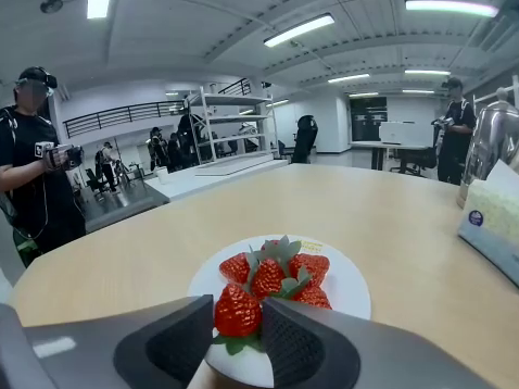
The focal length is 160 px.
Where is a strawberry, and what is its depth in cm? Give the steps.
Location: (235, 267)
Edge pixels: (230, 258), (243, 283)
Span in the image = √((243 - 230)² + (283 - 258)²) = 28 px
Real span ≈ 2.3 cm
Distance = focal length · real span / span in the image = 160 · 2.3 / 28 = 13.1 cm
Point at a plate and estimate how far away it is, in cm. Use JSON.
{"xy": [345, 289], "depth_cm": 10.8}
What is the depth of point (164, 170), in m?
0.707
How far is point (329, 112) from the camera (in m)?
4.284
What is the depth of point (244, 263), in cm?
13.0
